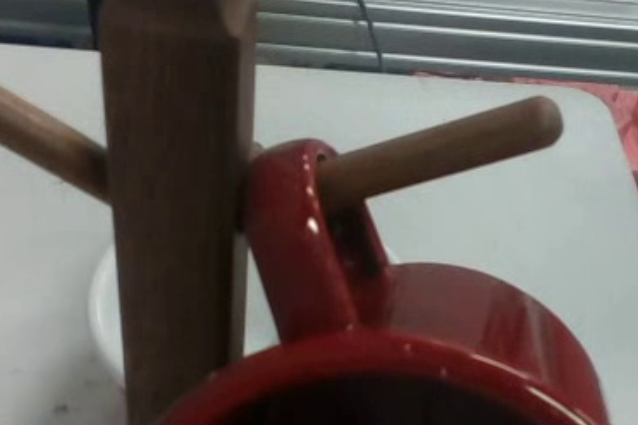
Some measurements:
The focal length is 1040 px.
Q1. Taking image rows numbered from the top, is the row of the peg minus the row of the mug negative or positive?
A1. negative

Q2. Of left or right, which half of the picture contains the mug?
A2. right

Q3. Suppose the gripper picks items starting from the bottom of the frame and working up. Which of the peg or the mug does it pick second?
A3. the peg

